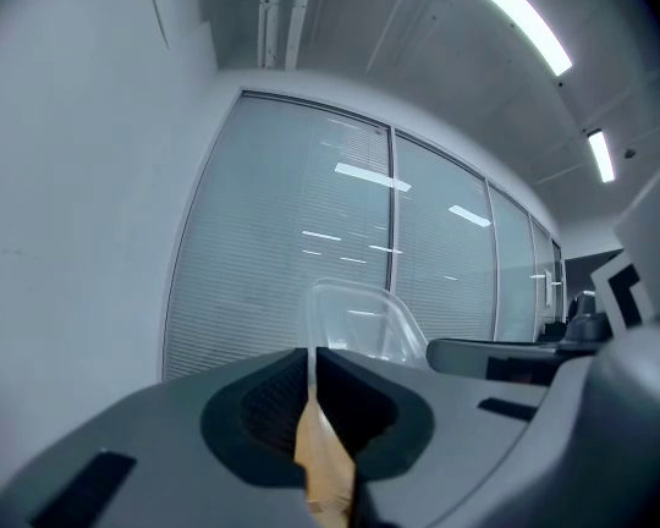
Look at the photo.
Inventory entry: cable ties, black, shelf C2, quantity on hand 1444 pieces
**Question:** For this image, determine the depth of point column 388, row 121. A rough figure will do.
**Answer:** Point column 388, row 121 sits about 107 centimetres away.

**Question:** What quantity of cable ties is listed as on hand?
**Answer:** 1444 pieces

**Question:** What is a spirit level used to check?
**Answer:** It checks whether a surface is perfectly horizontal or vertical.

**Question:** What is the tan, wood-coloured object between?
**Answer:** The gripper's dark jaws

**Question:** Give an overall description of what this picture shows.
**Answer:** A wide-angle view from a gripper shows its dark jaws around a tan object in the foreground, with a clear plastic item just beyond. Behind them are a plain white wall and a row of large glass panels with blinds. Bright strip lights hang from the ceiling and reflect in the glass.

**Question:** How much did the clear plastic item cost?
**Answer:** The photo doesn't show a price, so I can't tell what it cost.

